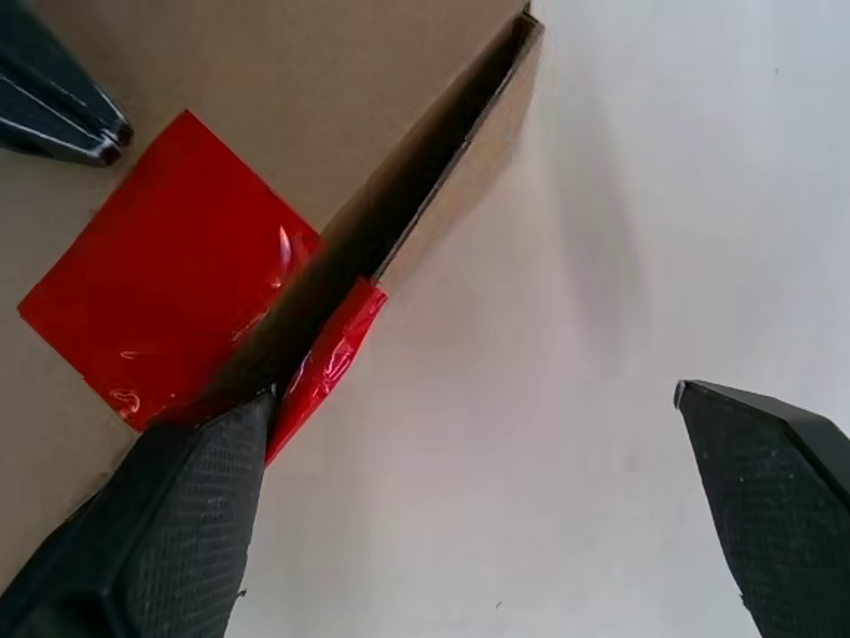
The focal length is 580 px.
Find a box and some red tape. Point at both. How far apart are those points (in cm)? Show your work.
Box: at (289, 89), depth ≈ 9.5 cm
Red tape: at (171, 288), depth ≈ 9.4 cm
Offset across the image ≈ 3.8 cm
Depth offset = 9.5 - 9.4 = 0.1 cm
Distance = √(offset across the image² + depth offset²) = √(3.8² + 0.1²) = 3.8 cm
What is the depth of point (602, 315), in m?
0.145
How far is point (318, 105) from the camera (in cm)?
9.5
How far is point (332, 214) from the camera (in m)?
0.093
